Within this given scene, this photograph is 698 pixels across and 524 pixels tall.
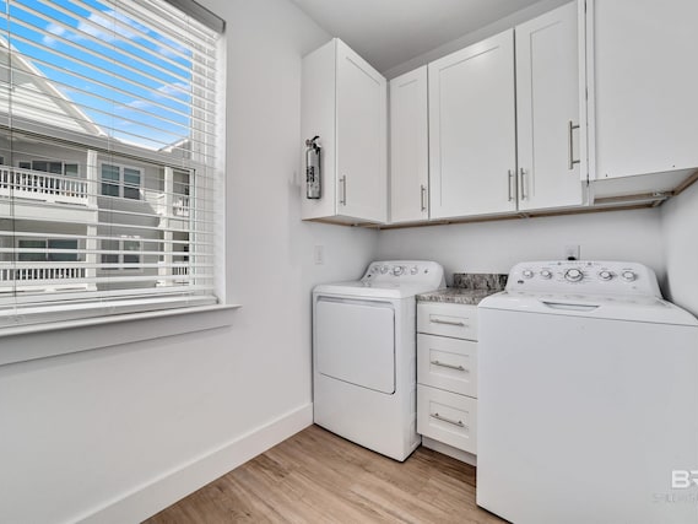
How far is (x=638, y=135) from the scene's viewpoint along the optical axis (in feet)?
3.58

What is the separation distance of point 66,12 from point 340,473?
7.41 feet

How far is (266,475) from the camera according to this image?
160cm

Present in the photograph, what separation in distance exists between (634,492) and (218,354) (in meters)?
1.75

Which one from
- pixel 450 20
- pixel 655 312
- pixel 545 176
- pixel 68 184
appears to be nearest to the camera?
pixel 655 312

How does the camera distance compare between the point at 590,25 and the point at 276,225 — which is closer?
the point at 590,25

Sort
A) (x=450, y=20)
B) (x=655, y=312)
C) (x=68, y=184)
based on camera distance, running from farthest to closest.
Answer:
1. (x=450, y=20)
2. (x=68, y=184)
3. (x=655, y=312)

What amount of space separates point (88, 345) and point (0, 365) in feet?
0.71

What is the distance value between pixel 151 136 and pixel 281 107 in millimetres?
762

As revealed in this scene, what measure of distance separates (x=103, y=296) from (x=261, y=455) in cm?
116

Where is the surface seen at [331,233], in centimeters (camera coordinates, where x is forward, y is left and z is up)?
(226, 12, 20)

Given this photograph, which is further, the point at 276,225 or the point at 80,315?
the point at 276,225

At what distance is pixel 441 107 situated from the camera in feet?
6.38

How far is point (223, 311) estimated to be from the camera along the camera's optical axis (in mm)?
1599

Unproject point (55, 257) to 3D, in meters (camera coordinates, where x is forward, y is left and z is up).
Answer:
(1.19, 1.07, 0.02)

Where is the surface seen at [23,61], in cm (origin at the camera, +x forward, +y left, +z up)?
(111, 110, 68)

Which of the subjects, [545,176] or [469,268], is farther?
[469,268]

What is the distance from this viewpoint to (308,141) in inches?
75.4

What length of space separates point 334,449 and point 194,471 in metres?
0.72

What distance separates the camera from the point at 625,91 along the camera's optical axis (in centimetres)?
112

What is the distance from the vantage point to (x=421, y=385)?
69.5 inches

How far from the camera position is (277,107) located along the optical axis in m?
1.88

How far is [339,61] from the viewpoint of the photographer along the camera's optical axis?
186 cm
